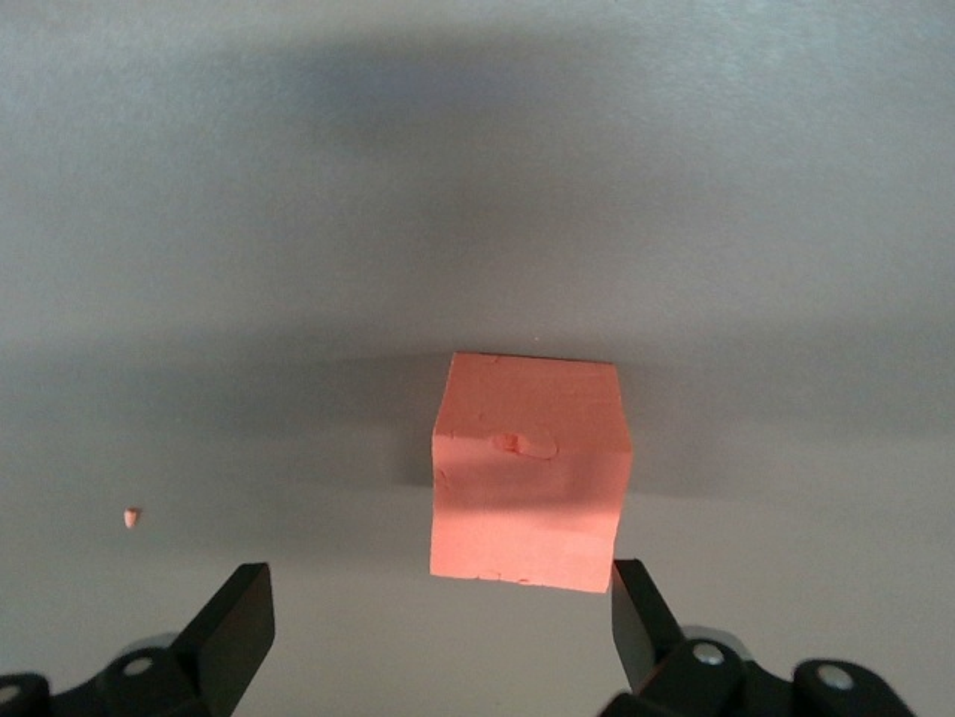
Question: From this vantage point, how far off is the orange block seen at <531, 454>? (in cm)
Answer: Approx. 18.2 centimetres.

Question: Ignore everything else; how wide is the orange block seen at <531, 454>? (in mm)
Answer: Approx. 62 millimetres.

